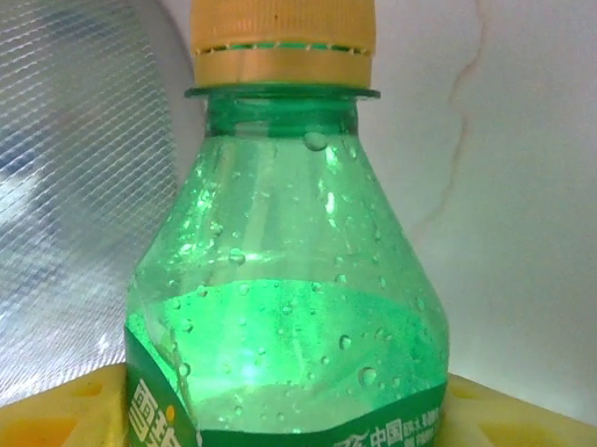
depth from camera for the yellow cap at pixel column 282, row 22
63 mm
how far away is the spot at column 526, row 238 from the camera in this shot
104 mm
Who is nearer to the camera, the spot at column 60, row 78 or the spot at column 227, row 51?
the spot at column 227, row 51
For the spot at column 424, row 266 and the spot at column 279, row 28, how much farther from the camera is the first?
61 mm
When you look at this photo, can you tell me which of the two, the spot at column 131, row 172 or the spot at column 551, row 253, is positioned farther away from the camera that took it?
the spot at column 131, row 172
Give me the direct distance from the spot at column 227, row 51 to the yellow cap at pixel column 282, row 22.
9 mm
